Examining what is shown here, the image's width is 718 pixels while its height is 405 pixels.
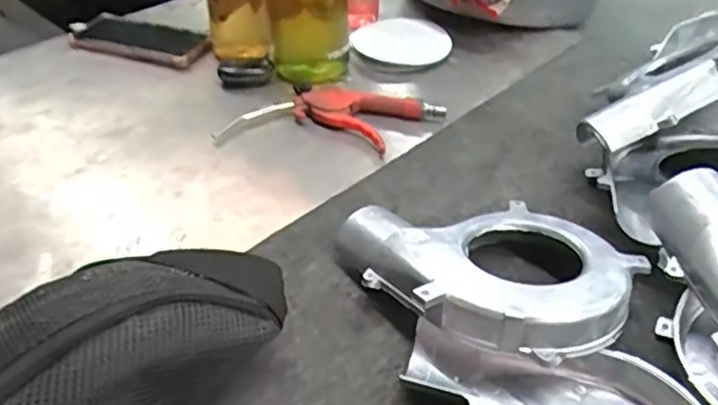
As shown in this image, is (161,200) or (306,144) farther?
(306,144)

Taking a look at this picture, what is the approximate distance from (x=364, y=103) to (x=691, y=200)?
0.337 m

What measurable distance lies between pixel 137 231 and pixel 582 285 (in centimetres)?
36.0

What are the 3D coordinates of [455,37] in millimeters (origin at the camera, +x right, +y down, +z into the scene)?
(119, -204, 805)

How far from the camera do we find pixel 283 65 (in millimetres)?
767

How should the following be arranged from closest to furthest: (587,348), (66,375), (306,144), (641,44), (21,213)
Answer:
1. (66,375)
2. (587,348)
3. (21,213)
4. (306,144)
5. (641,44)

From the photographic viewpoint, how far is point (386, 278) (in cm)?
47.0

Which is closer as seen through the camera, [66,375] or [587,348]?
[66,375]

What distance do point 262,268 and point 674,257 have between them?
0.929 feet

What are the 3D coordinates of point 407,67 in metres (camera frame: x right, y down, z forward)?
(0.057, -0.159, 0.770)

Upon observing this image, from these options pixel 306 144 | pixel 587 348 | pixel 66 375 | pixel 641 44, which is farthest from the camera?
pixel 641 44

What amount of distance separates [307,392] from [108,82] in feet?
1.526

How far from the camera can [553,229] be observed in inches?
19.20

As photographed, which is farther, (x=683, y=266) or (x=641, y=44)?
(x=641, y=44)

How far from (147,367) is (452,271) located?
0.202 meters

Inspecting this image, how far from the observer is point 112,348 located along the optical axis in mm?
349

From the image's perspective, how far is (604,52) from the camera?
2.588 feet

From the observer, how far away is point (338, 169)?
60.4 centimetres

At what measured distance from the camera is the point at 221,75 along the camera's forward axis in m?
0.724

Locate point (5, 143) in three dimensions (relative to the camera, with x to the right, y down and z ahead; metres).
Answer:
(-0.347, -0.058, 0.638)

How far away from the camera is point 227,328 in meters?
0.390

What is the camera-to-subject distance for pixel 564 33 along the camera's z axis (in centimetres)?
83.5
